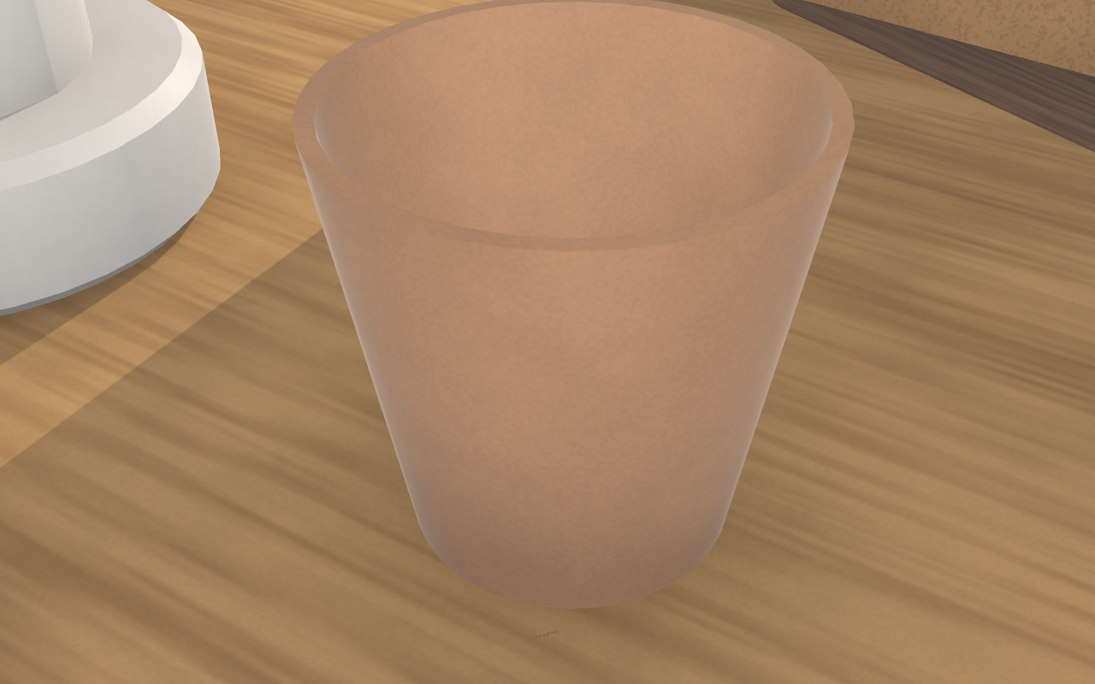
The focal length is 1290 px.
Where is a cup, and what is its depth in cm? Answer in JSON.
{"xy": [572, 349], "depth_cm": 16.6}
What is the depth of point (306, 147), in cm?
17.5
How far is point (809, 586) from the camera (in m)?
0.213
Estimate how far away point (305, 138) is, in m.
0.177
